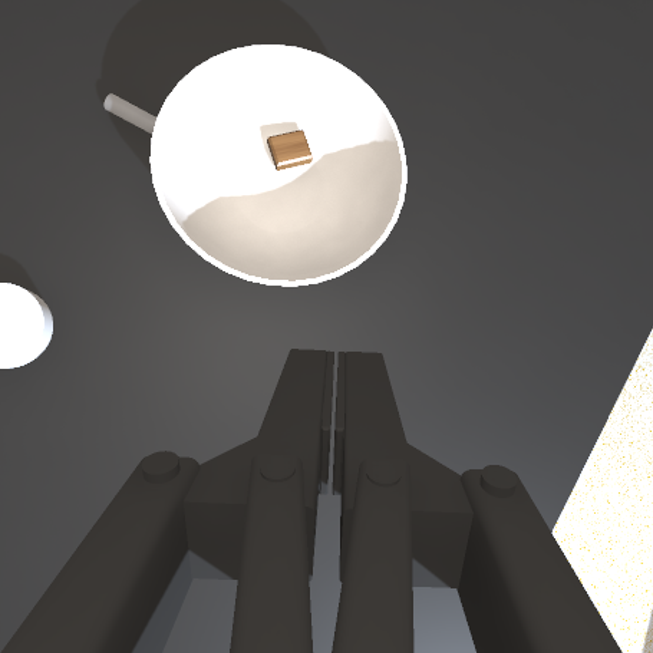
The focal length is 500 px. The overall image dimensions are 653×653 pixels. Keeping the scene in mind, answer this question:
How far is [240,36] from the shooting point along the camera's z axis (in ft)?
1.119

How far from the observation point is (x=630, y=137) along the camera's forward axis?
381mm

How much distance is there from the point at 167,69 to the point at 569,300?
0.318 meters

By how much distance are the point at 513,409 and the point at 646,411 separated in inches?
51.97

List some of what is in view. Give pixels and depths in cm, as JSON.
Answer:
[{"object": "block", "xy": [289, 149], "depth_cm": 31.9}, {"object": "cap", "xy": [0, 326], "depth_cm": 28.3}, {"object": "bowl", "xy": [243, 181], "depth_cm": 32.4}, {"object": "battery", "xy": [129, 112], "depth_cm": 31.3}]

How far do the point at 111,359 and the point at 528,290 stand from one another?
0.280m

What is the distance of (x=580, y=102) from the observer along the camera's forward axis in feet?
1.238

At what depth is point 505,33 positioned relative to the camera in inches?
14.75

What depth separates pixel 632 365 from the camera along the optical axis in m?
0.355

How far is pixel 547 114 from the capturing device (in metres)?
0.371

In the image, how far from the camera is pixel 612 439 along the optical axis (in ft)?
4.454

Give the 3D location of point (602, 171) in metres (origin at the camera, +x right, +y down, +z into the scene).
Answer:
(0.211, -0.119, 0.372)

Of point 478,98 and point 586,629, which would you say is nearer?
point 586,629

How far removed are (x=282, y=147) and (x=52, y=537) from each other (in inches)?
10.42

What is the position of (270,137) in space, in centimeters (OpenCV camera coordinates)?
(-3.5, -12.1, 31.9)

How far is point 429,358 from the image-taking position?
33.3cm

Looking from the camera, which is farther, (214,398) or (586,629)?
(214,398)
